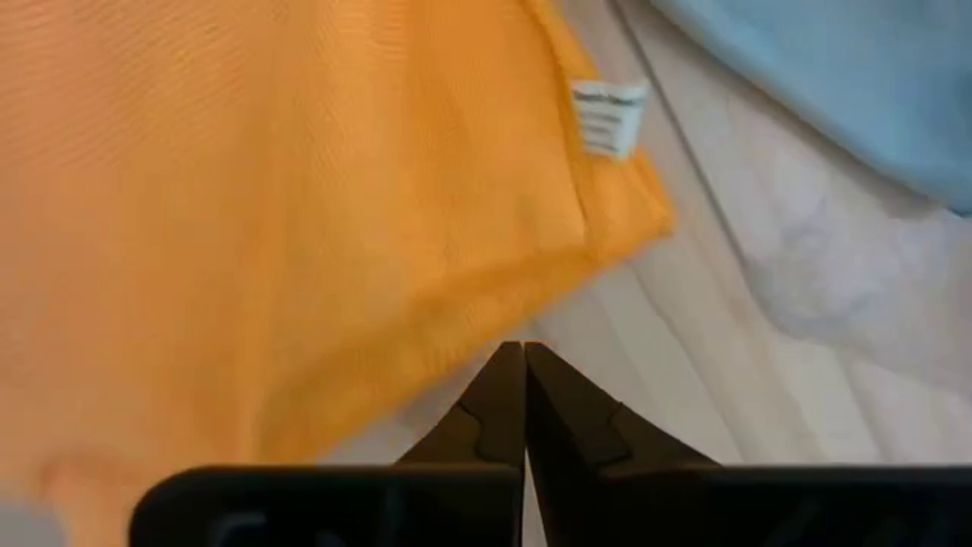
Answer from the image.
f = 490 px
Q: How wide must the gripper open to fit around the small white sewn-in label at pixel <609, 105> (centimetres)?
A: Looks like 1.8 cm.
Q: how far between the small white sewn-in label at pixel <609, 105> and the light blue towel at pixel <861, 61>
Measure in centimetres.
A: Best guess: 8.2 cm.
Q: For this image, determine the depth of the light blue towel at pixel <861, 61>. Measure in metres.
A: It's roughly 0.151 m from the lens.
